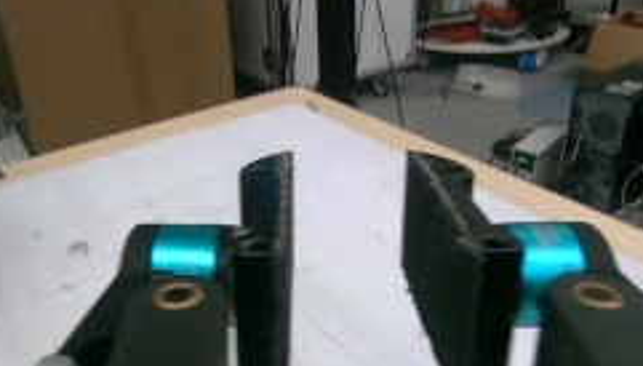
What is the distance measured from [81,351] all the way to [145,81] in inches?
80.12

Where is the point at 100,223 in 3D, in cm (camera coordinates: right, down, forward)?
(-20.3, 3.7, 52.1)

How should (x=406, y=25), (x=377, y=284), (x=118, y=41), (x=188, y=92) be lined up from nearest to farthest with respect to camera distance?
(x=377, y=284), (x=118, y=41), (x=188, y=92), (x=406, y=25)

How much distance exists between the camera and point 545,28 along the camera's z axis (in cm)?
292.5

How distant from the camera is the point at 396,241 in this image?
47.6 cm

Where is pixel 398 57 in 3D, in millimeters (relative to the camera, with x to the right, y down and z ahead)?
(344, -566, 2640)

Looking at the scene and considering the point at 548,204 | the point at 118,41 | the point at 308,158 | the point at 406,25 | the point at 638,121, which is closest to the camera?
the point at 548,204

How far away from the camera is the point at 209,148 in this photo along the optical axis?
2.150 ft

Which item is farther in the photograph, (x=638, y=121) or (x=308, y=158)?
(x=638, y=121)

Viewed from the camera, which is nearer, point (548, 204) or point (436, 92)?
point (548, 204)

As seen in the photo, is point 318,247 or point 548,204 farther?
point 548,204

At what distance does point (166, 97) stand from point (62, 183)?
1495 millimetres

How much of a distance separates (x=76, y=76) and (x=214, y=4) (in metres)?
0.532

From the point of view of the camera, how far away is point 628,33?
243.4 centimetres

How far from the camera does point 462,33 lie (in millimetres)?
2859

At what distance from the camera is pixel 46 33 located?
178.1 centimetres

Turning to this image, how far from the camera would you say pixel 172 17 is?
1.940 metres

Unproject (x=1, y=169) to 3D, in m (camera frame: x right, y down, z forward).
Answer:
(-0.370, -0.015, 0.649)

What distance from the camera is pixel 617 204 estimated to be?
1.646 metres

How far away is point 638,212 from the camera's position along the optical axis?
64.90 inches

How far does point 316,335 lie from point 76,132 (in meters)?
1.793

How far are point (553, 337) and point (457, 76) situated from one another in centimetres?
275.7

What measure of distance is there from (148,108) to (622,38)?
1939 mm
